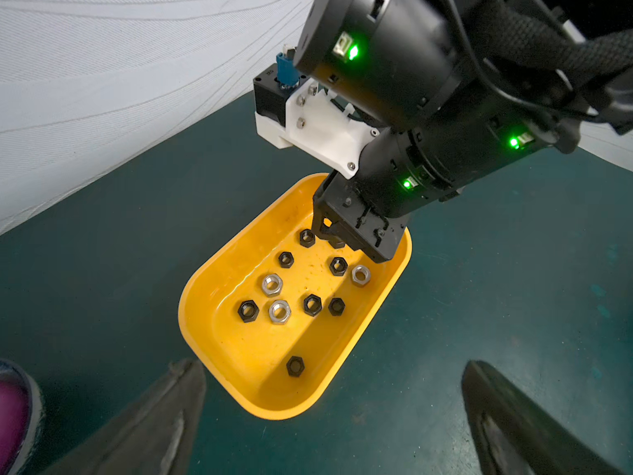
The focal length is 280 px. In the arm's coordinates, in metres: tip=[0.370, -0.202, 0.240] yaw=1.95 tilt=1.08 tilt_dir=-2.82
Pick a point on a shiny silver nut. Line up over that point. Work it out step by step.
Shiny silver nut: at (360, 274)
Going straight down, the gripper lands at: (314, 405)
Offset right in the image: about 0.058 m
Offset up in the image: about 0.138 m
Image right, in the arm's axes = (cos(yaw), sin(yaw)) = (cos(1.95), sin(1.95)) = (-0.370, 0.929)
Image up, in the arm's axes = (-sin(yaw), cos(yaw)) = (-0.929, -0.370)
Move = offset right * image right + offset up * image up = 0.058 * (-0.370, 0.929) + 0.138 * (-0.929, -0.370) = (-0.150, 0.003) m
Goal = tip + move = (0.370, -0.202) + (-0.150, 0.003) = (0.220, -0.199) m
Length of the move = sqrt((-0.150)^2 + 0.003^2) = 0.150 m
Lined up to begin with (within 0.02 m)? 0.150 >= 0.02, so no
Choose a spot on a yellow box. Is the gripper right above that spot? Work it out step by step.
Yellow box: at (243, 352)
Going straight down, the gripper lands at: (314, 405)
Offset right in the image: about -0.075 m
Offset up in the image: about 0.048 m
Image right, in the arm's axes = (cos(yaw), sin(yaw)) = (cos(1.95), sin(1.95)) = (-0.370, 0.929)
Image up, in the arm's axes = (-sin(yaw), cos(yaw)) = (-0.929, -0.370)
Move = offset right * image right + offset up * image up = -0.075 * (-0.370, 0.929) + 0.048 * (-0.929, -0.370) = (-0.017, -0.087) m
Goal = tip + move = (0.370, -0.202) + (-0.017, -0.087) = (0.353, -0.289) m
Length of the move = sqrt((-0.017)^2 + (-0.087)^2) = 0.089 m
Lined up (within 0.02 m)? 0.089 >= 0.02, so no
